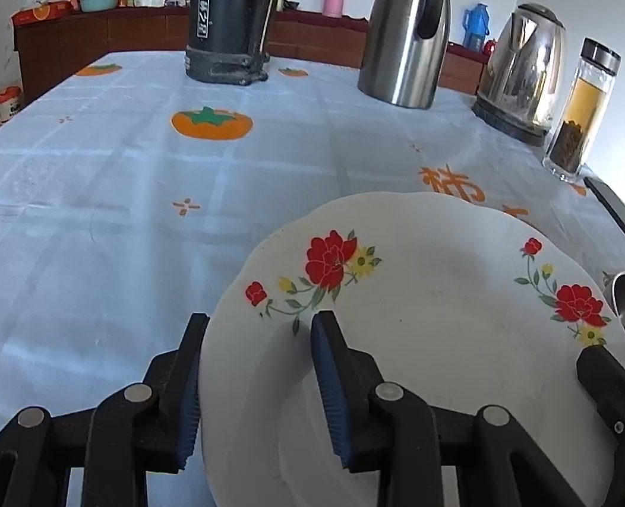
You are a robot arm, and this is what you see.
Pixel 171,89 lies at a distance from the plate at pixel 422,342 of about 45 centimetres.
The 3D distance between pixel 122,21 and pixel 28,92 comes to 94 centimetres.
Looking at pixel 122,21 and the plate at pixel 422,342, the one further back is pixel 122,21.
